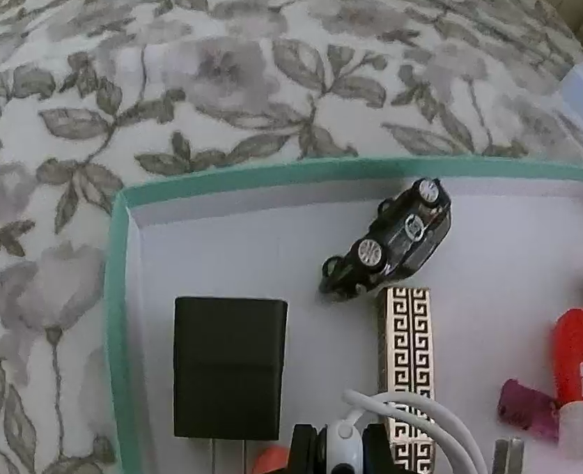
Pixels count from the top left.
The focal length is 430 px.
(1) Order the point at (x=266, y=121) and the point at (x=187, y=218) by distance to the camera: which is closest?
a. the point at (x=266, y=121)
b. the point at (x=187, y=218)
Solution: b
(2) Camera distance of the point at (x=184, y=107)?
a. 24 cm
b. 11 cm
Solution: a
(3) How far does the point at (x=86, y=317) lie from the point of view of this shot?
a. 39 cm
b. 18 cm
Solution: b
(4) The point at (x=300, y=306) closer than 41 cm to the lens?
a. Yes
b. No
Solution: a
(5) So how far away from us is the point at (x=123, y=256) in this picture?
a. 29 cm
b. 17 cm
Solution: b
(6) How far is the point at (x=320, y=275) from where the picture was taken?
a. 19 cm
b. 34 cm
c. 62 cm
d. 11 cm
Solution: a
